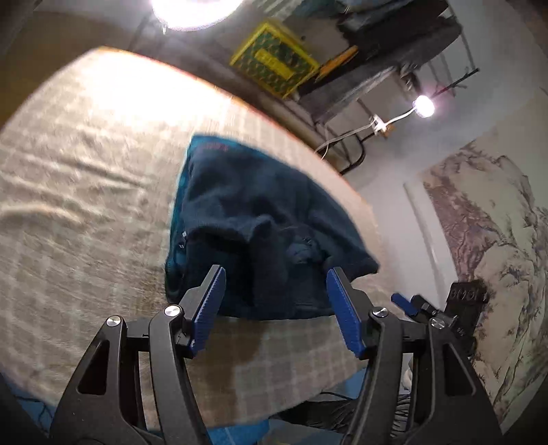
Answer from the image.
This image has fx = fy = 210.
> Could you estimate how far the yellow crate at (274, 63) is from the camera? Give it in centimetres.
Approximately 79.5 cm.
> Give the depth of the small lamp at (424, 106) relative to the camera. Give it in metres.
Approximately 0.788 m.
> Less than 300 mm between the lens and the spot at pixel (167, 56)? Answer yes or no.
No.
